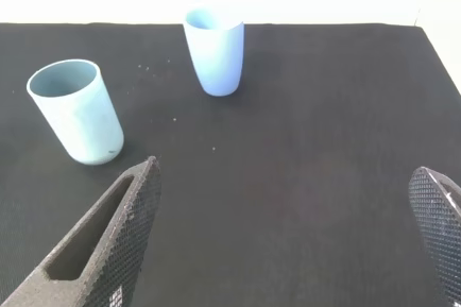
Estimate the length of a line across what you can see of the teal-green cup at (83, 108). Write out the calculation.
Real size ≈ 7.3 cm
Opposite edges: (53, 129), (107, 93)
Size in the image = √((107 - 53)² + (129 - 93)²) = 65 px
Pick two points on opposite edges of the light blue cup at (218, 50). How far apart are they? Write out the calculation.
Real size ≈ 7.4 cm
Opposite edges: (189, 50), (243, 50)
Size in the image = 243 - 189 = 54 px
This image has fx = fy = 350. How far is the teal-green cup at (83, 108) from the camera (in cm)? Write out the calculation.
Distance = focal length · real size / size in the image = 350 · 7.3 / 65 = 39.3 cm
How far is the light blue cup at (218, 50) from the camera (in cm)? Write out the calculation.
Distance = focal length · real size / size in the image = 350 · 7.4 / 54 = 48.0 cm
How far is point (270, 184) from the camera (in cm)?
43.8
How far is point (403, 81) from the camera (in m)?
0.55
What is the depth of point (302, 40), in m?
0.63
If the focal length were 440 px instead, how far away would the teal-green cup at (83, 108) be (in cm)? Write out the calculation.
Distance = focal length · real size / size in the image = 440 · 7.3 / 65 = 49.4 cm
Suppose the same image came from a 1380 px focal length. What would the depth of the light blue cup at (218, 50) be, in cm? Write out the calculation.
Distance = focal length · real size / size in the image = 1380 · 7.4 / 54 = 189.1 cm
